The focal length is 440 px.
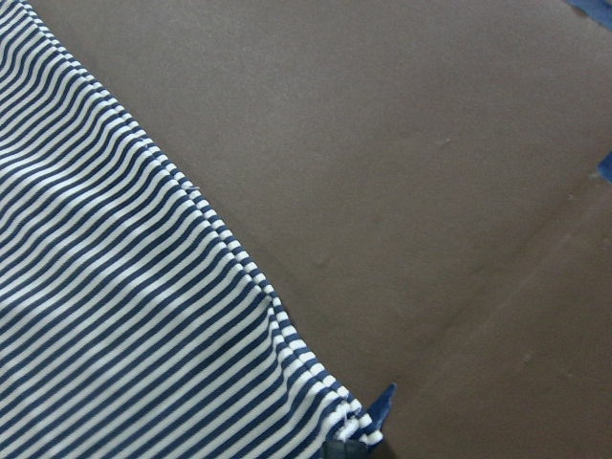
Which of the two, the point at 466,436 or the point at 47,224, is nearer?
the point at 466,436

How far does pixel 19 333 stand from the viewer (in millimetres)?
196

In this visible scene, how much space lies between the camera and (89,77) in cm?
22.3

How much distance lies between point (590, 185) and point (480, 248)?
1.99 inches

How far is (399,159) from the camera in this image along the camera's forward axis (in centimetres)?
19.3

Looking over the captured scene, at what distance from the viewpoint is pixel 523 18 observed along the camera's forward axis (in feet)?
0.65

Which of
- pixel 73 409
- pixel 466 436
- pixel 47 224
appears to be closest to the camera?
pixel 466 436

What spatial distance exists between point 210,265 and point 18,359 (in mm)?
96

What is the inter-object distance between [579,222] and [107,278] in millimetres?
199

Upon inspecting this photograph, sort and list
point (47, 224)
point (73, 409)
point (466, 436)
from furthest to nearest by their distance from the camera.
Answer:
1. point (47, 224)
2. point (73, 409)
3. point (466, 436)

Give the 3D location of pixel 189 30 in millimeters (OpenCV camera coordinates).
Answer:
(-60, -102, 226)

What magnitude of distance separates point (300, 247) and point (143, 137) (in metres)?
0.09

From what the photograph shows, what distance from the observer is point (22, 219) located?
0.21 m

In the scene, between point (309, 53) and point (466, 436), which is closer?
point (466, 436)

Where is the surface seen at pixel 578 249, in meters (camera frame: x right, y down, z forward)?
(0.106, 0.008, 0.172)

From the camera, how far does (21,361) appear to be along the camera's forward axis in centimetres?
19.3

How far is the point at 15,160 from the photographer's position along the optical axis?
0.22m

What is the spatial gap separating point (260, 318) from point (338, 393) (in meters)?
0.04

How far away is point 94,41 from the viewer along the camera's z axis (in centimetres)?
23.6

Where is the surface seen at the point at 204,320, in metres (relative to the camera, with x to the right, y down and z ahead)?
(-0.043, 0.039, 0.185)

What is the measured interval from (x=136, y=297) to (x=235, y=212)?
2.22 inches

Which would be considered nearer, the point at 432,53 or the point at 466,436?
the point at 466,436

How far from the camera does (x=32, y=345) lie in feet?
0.64
